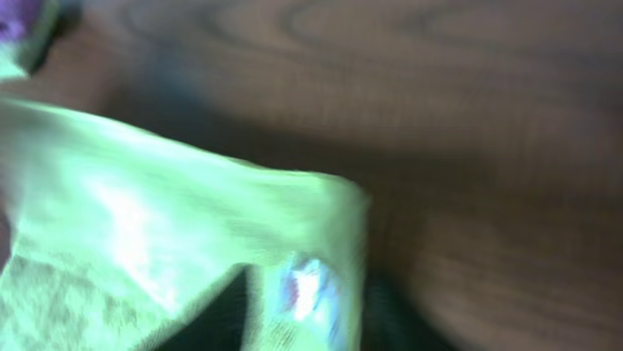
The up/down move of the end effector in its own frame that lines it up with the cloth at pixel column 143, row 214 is 55 mm down.
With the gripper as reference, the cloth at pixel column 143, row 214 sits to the left.
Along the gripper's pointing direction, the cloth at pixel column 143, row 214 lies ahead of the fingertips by 129 mm.
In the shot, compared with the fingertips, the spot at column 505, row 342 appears lower.
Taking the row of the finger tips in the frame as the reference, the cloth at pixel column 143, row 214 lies above it.
